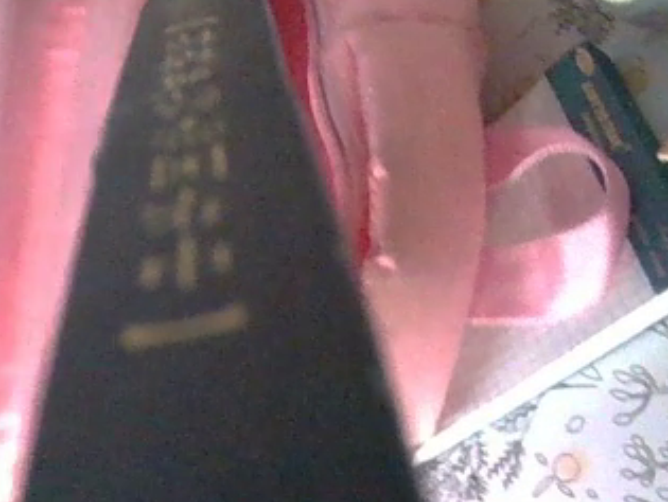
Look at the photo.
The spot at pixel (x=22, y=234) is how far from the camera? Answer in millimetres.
I'd estimate 283 millimetres.
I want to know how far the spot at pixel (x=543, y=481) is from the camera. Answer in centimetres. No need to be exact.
Somewhere near 26 centimetres.
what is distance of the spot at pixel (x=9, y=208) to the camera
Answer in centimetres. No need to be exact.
Somewhere near 28 centimetres.
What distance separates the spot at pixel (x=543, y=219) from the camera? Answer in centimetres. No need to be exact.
Depth: 26 centimetres.
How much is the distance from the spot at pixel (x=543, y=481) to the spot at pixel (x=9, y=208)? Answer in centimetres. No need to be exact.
Somewhere around 20 centimetres.
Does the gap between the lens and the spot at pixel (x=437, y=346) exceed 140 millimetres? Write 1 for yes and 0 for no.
1
